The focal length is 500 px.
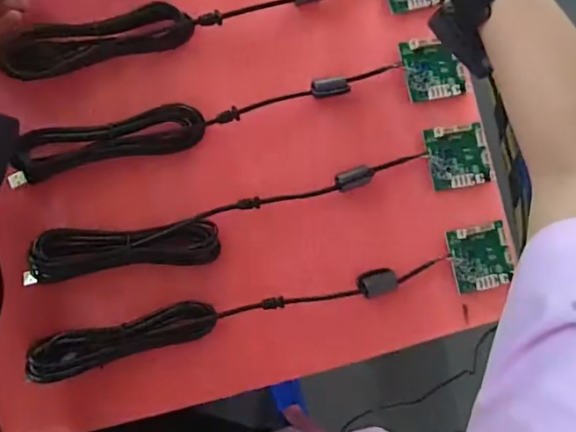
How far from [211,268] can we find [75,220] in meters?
0.118

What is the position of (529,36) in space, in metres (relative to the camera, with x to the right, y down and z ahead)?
(0.171, -0.128, 0.354)

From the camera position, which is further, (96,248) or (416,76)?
(416,76)

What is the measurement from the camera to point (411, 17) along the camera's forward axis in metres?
0.465

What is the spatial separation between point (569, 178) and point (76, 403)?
42.1 cm

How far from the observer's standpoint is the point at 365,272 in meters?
0.439

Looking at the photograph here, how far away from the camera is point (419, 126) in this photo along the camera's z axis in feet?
1.498

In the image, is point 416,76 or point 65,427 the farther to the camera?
point 416,76

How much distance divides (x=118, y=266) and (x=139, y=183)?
0.235ft

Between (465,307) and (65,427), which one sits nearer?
(65,427)

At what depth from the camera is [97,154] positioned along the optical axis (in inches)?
16.09

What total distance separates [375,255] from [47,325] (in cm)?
28.4

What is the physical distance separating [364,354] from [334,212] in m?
0.128

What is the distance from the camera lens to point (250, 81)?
1.425 feet

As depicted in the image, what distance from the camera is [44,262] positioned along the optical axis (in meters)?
0.391

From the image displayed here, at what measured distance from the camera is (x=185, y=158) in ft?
1.389

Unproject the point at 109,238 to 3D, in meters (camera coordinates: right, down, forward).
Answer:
(-0.144, 0.018, 0.401)

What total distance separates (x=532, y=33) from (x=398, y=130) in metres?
0.135

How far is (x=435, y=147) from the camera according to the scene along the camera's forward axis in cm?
45.6

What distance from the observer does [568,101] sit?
13.67 inches

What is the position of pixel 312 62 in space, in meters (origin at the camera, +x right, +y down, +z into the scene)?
(0.022, -0.137, 0.444)
